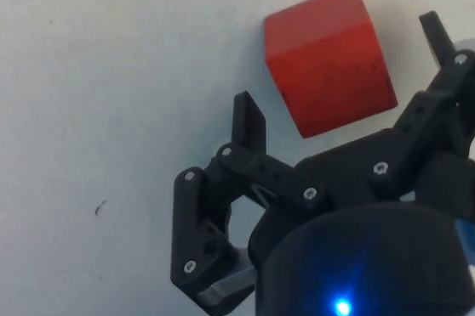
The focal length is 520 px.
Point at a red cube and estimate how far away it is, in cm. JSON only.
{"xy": [324, 59], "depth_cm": 23.2}
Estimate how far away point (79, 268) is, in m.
0.377
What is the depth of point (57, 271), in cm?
37.8
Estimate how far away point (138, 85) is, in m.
0.293
